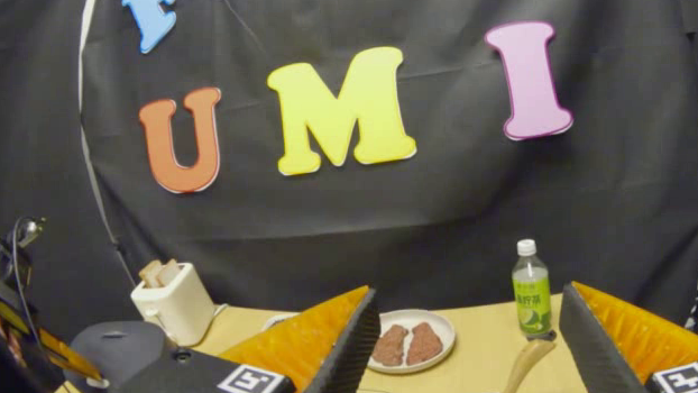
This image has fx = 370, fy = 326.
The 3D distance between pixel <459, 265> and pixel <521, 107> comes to 462 mm.
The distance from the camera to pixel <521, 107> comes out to 719 mm.
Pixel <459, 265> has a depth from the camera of 846 mm.
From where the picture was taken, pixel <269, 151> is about 929 mm away.
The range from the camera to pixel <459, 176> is 794 mm.
